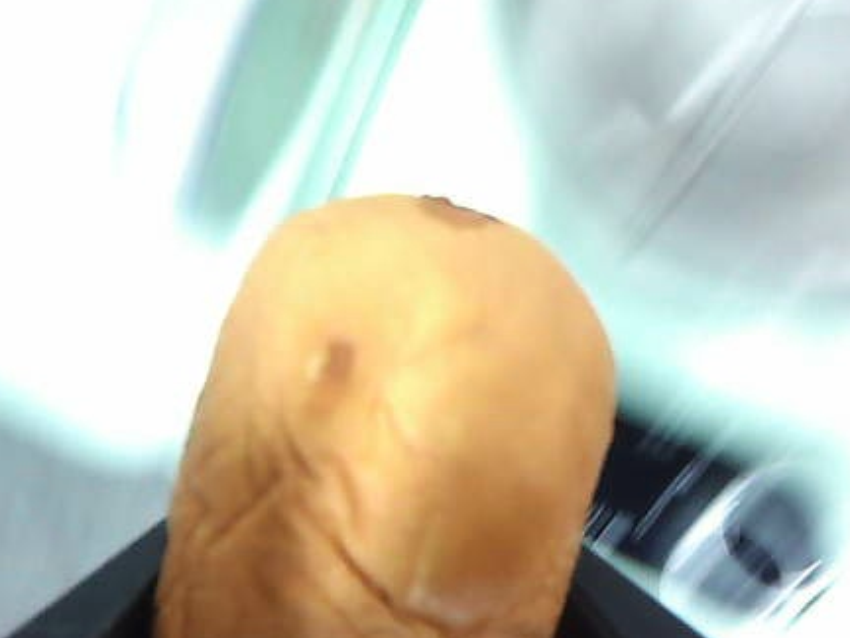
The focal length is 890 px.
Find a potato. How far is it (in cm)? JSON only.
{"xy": [398, 442], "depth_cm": 8.0}
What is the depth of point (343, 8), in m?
0.207
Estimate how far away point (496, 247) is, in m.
0.090
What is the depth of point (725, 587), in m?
0.228
